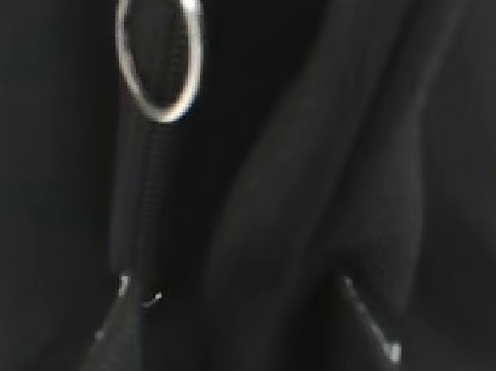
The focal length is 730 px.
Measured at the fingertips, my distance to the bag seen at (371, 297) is 0.025 m.
